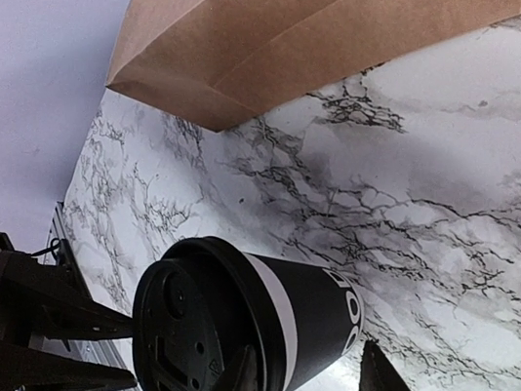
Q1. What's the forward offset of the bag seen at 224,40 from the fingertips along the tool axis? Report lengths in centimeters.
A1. ~15.3 cm

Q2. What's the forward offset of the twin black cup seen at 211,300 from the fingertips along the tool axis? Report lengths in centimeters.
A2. ~2.1 cm

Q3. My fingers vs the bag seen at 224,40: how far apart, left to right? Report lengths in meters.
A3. left by 0.050 m

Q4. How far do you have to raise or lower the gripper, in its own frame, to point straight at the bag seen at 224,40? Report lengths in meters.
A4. up by 0.088 m

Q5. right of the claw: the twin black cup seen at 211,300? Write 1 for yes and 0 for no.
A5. 0

